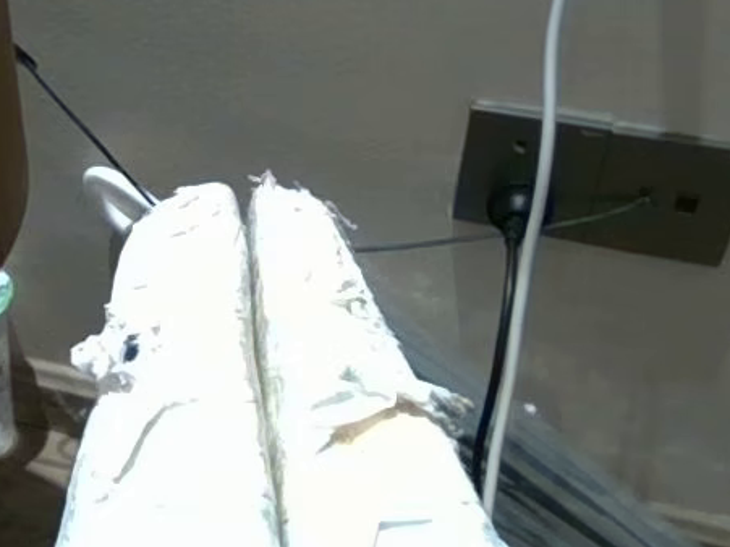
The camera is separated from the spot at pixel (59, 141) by 79 cm.
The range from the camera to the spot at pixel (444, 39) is 69 cm.
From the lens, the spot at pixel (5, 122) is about 43 cm away.
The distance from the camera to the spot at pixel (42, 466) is 96 cm.
